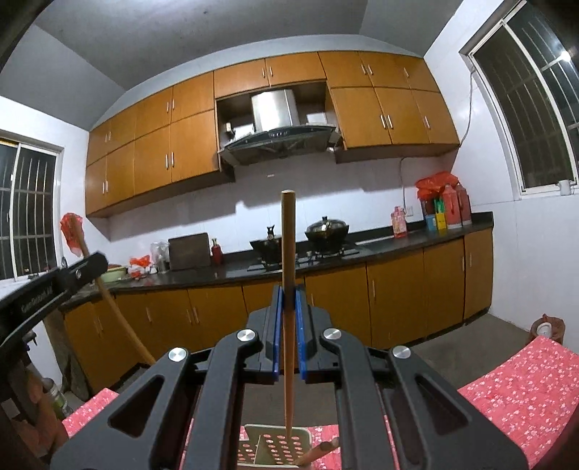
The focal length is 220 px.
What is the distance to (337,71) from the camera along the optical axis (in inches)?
56.95

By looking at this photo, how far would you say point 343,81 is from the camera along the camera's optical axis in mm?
1449

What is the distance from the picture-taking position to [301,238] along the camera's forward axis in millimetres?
1861

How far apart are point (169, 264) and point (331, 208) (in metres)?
1.57

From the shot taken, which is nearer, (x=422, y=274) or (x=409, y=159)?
(x=422, y=274)

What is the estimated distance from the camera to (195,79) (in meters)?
1.49

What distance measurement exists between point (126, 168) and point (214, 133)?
0.91 metres

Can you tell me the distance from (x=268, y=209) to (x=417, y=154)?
1.46 m

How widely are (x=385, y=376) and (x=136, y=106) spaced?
248.5 centimetres

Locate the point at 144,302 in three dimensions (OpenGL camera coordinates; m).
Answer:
(-1.070, -0.501, -1.347)

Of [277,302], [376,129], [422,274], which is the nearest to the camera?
[277,302]

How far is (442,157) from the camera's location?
1744 mm

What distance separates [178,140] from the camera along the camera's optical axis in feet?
4.96

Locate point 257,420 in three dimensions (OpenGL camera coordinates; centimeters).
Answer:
(-17.3, -102.9, -90.8)

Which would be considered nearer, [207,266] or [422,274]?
[422,274]

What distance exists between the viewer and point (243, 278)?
1.31m

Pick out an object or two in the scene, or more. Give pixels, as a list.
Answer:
- perforated holder [275, 448]

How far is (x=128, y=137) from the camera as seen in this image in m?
1.53
